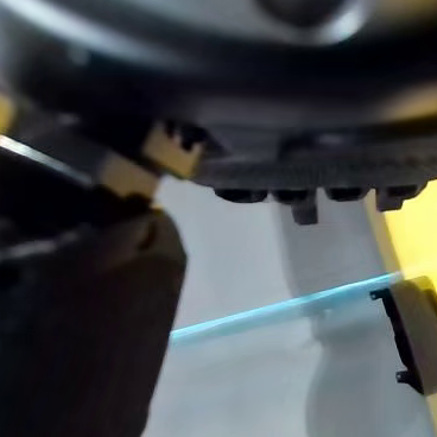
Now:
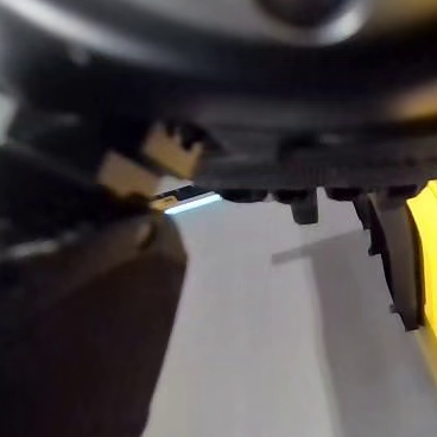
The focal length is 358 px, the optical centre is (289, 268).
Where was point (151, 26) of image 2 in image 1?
on the gripper
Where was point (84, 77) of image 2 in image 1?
on the gripper
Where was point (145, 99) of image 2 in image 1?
on the gripper
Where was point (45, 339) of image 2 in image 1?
on the gripper
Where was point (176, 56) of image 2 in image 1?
on the gripper
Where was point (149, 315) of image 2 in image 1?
on the gripper
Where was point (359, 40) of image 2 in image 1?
on the gripper
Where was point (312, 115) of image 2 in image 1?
on the gripper
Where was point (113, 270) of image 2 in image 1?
on the gripper
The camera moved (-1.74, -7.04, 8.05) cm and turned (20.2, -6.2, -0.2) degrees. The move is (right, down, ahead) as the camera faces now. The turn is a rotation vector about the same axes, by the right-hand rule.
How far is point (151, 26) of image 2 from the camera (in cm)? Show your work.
In image 1: it moves with the camera, so can't triangulate
Depth by eye ≈ 4.1 cm
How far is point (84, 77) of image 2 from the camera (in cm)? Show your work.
In image 1: it moves with the camera, so can't triangulate
Depth by eye ≈ 4.5 cm
